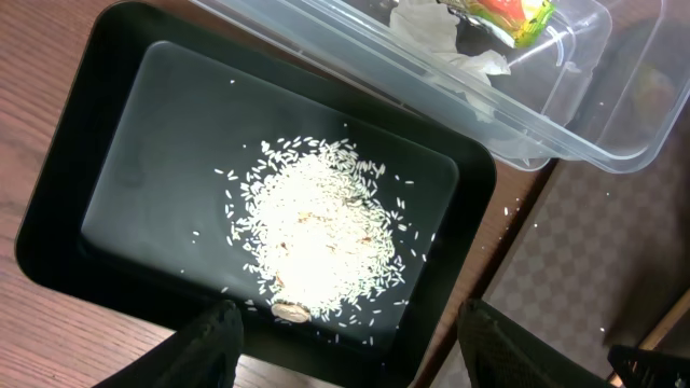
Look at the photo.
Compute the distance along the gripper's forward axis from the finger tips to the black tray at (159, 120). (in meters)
about 0.178m
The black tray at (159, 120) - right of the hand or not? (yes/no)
no
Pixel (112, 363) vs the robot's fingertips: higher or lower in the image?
lower
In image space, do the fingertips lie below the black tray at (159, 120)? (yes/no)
yes
